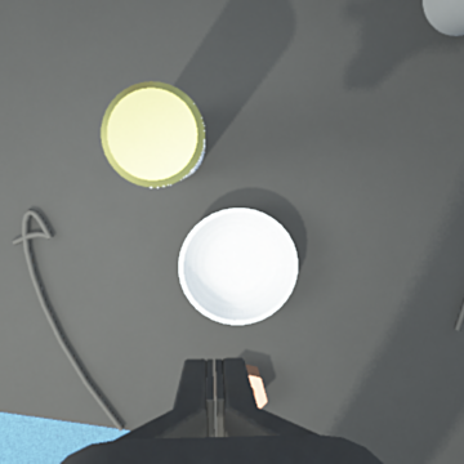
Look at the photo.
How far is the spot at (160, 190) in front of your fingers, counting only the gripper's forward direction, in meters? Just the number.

0.208

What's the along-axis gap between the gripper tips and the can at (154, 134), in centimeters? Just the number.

7.6

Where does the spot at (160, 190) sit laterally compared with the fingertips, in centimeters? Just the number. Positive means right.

-4.2

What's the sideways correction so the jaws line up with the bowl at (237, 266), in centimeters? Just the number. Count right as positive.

2.2

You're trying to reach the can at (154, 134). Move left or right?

left

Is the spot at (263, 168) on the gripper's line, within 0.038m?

no

